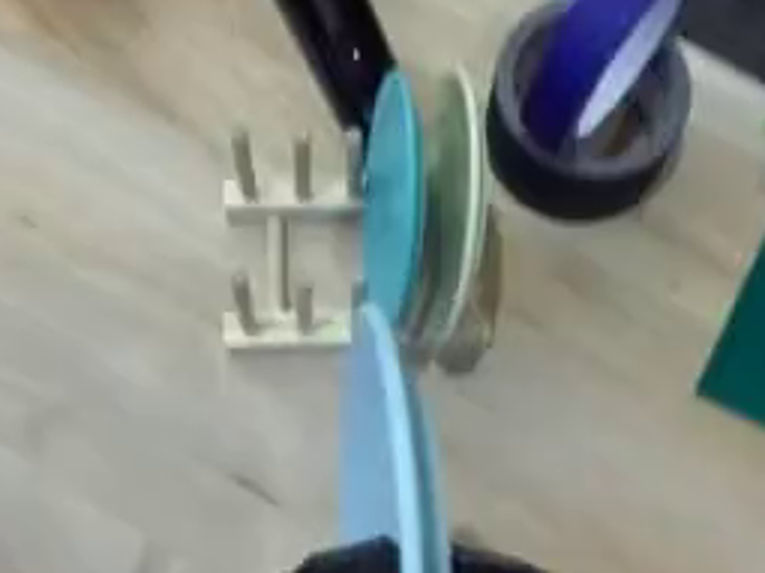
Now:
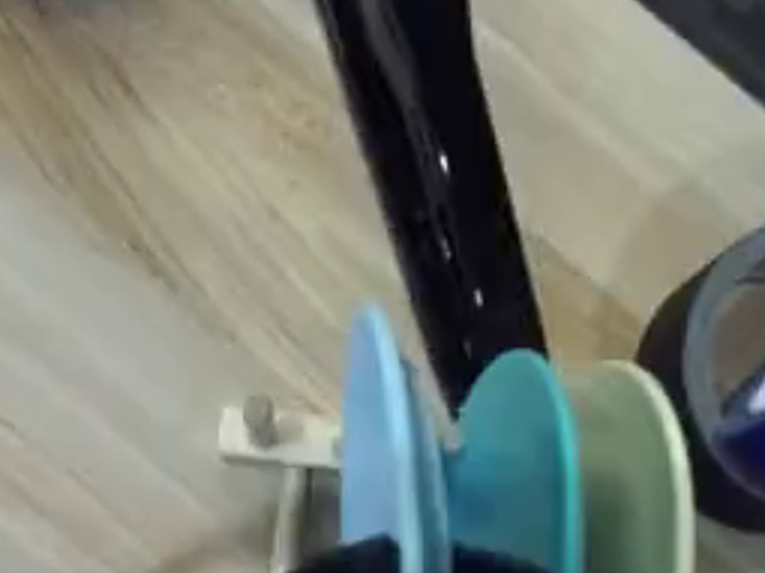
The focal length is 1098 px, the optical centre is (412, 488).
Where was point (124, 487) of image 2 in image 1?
[170, 248]
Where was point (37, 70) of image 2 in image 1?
[83, 15]
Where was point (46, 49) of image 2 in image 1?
[87, 2]
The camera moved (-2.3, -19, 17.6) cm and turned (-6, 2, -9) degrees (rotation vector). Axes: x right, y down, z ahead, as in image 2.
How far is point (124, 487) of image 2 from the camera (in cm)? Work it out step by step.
In image 1: (170, 248)
Lens distortion: small
Without the rotation = (170, 248) rotated by (6, -2, 9) degrees = (173, 82)
Parallax in y = 82 - 487 = -405 px
Pixels from centre = 82 - 488 = -406 px
Depth = (focal length * move down - pixels from centre * move ahead) / parallax = (1098 * (-19) - (-406) * 17.6) / (-405) = (-20862 - (-7145.6)) / (-405) = -13716.4 / (-405) = 33.9 cm
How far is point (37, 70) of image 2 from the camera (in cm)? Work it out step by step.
In image 1: (83, 15)
Lens distortion: small
Without the rotation = (83, 15) rotated by (6, -2, 9) degrees = (114, -187)
Parallax in y = -187 - 70 = -257 px
Pixels from centre = -187 - 488 = -675 px
Depth = (focal length * move down - pixels from centre * move ahead) / parallax = (1098 * (-19) - (-675) * 17.6) / (-257) = (-20862 - (-11880)) / (-257) = -8982 / (-257) = 34.9 cm
